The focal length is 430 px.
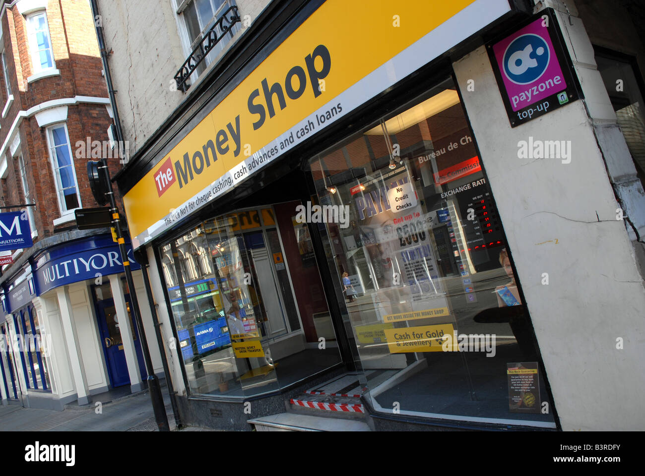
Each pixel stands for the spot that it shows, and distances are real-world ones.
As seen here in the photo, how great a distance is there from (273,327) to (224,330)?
88 centimetres

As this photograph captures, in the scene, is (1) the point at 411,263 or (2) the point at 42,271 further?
(2) the point at 42,271

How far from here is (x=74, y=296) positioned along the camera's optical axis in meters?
13.2

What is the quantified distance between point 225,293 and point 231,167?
251 centimetres

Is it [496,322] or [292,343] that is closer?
[496,322]

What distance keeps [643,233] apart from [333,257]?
3106 mm

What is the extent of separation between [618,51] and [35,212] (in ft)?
48.9

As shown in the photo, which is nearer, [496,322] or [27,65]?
[496,322]

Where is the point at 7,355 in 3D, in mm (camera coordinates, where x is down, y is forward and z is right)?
(5014, 18469, -13453)

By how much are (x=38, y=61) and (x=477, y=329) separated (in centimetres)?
1508

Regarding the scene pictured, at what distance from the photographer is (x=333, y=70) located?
3.98m

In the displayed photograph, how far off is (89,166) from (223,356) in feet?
14.1

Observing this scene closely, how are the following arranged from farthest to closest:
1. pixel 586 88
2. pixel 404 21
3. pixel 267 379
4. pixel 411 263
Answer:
pixel 267 379, pixel 411 263, pixel 404 21, pixel 586 88

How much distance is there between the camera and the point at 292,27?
173 inches

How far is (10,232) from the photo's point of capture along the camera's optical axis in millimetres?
11883

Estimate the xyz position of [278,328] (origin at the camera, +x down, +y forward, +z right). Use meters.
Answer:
(1.70, 8.09, -0.82)

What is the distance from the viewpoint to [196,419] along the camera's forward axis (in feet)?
25.4

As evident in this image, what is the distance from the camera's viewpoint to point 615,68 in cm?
450

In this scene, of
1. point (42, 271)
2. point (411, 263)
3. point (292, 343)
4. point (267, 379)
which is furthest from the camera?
point (42, 271)

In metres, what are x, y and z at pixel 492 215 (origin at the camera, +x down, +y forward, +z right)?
(-0.19, 3.65, 1.44)

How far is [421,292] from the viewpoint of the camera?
4.31m

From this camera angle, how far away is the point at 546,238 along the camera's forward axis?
2.95 m

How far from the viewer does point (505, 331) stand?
3883 millimetres
